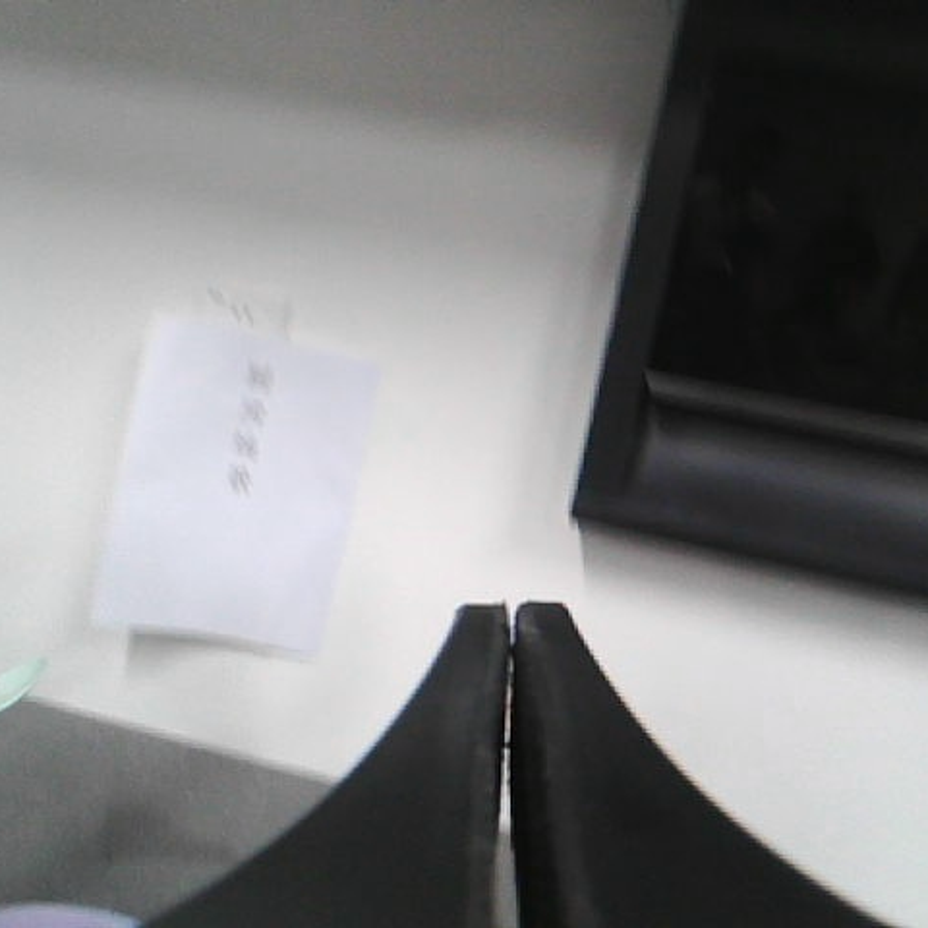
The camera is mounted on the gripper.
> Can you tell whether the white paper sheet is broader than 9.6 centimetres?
Yep
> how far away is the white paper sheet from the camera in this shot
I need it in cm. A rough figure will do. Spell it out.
Eighty-five centimetres
